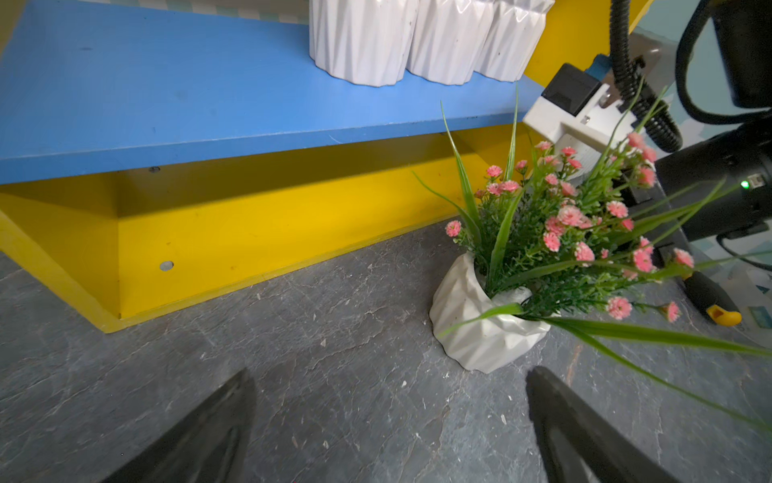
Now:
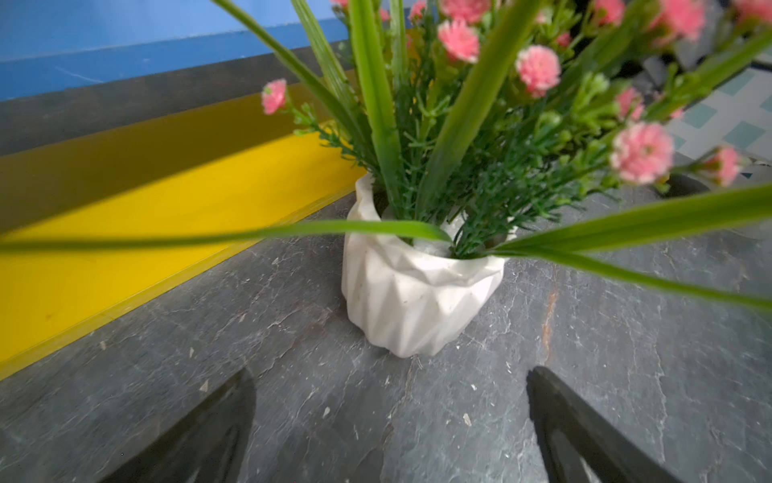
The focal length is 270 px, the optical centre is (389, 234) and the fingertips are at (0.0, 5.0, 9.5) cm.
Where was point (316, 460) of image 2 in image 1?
[397, 414]
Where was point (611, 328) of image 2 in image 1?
[623, 385]
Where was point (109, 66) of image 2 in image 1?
[349, 136]
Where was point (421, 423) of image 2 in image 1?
[470, 411]
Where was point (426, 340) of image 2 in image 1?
[488, 362]
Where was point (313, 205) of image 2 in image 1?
[398, 231]
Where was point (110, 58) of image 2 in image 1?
[351, 132]
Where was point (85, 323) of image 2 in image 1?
[249, 279]
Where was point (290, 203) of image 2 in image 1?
[383, 227]
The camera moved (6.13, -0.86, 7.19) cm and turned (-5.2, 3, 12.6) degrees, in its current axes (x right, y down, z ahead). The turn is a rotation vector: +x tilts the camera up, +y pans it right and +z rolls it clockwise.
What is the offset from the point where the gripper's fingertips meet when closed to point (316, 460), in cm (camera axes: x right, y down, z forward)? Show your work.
Match in image 1: (397, 414)
Lens distortion: small
Without the rotation = (397, 414) rotated by (5.2, -3, -12.6) degrees = (417, 376)
Shift in x = 417 - 316 = 101 px
Pixels from centre = 417 - 389 = 28 px
Depth = (focal length · move right - pixels from centre · move ahead) / shift = (270 · 6.13 - 28 · 7.19) / 101 = (1655.1 - 201.32) / 101 = 1453.78 / 101 = 14.4 cm
Right of the camera ≈ -3.9 cm
Down from the camera ≈ 11.3 cm
Offset = (right, down, depth) - fingertips = (-3.9, 11.3, 14.4) - (0.0, 5.0, 9.5) = (-3.9, 6.3, 4.9) cm
Between the fingers? no
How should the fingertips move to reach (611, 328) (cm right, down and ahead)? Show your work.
Match in image 1: (623, 385)
Lens distortion: small, but non-square pixels can throw off triangulation
Estimated depth ≈ 22.3 cm
Right of the camera ≈ 18.4 cm
Down from the camera ≈ 7.3 cm
Offset = (right, down, depth) - fingertips = (18.4, 7.3, 22.3) - (0.0, 5.0, 9.5) = (18.4, 2.3, 12.8) cm
Between the fingers? no
